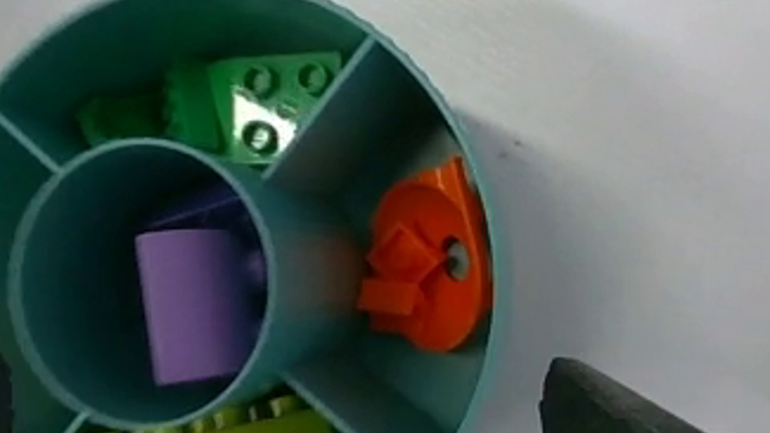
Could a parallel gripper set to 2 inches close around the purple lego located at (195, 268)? Yes.
